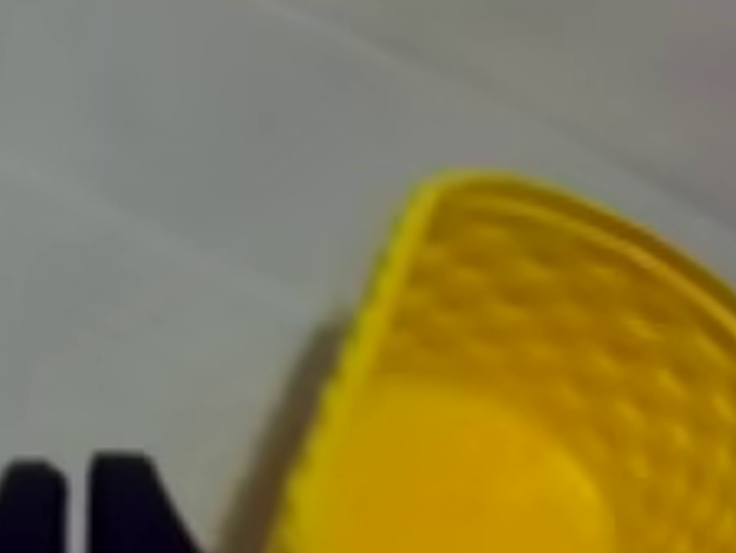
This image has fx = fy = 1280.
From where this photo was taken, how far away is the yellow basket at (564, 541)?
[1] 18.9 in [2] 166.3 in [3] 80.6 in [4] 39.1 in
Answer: 1
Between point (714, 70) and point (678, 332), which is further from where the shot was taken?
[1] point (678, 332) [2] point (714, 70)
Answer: 2
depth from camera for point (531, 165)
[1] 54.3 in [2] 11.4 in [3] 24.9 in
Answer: 3
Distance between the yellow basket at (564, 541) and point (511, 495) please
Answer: 1.1 in
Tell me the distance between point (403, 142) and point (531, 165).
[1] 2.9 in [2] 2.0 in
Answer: 1
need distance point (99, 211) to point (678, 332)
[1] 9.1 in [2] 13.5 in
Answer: 1
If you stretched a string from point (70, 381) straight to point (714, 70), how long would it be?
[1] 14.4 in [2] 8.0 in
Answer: 1
